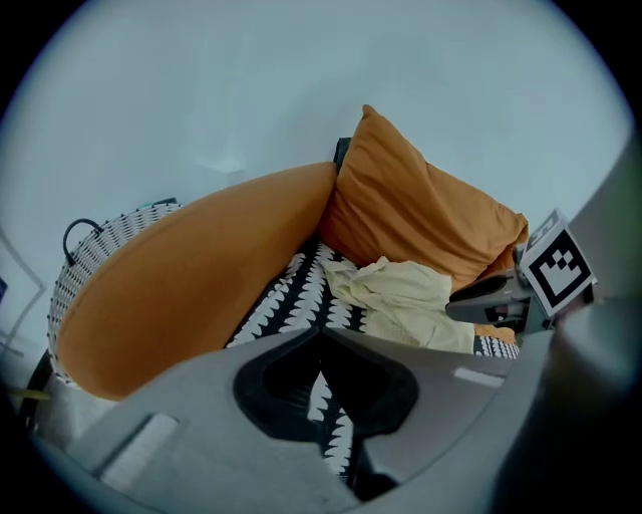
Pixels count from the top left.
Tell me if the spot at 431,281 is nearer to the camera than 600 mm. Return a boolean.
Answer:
True
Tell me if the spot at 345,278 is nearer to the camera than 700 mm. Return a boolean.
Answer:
True
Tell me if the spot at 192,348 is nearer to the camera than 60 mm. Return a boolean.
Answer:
False
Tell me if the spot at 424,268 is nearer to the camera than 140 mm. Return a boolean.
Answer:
False
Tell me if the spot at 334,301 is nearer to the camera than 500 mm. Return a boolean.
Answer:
True
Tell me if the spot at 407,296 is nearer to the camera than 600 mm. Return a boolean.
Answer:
True
